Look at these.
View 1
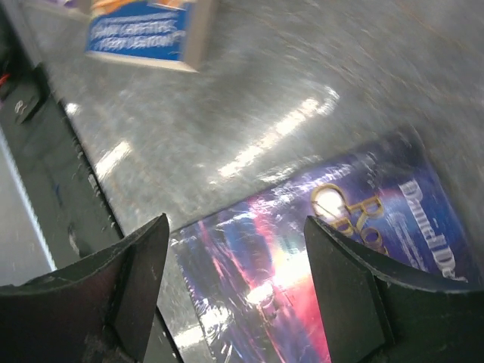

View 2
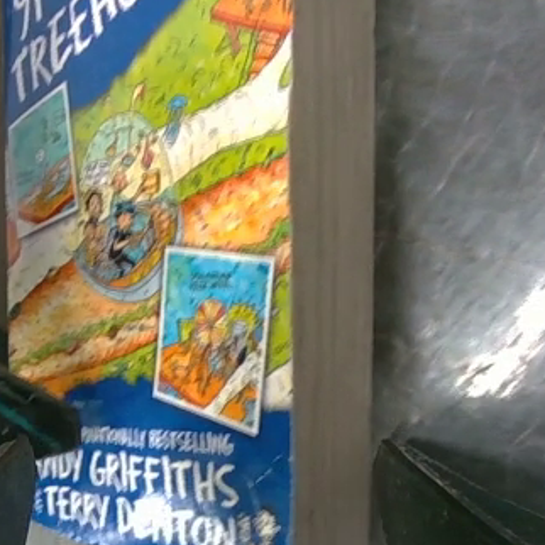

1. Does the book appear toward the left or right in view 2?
Left.
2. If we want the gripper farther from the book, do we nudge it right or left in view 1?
Right.
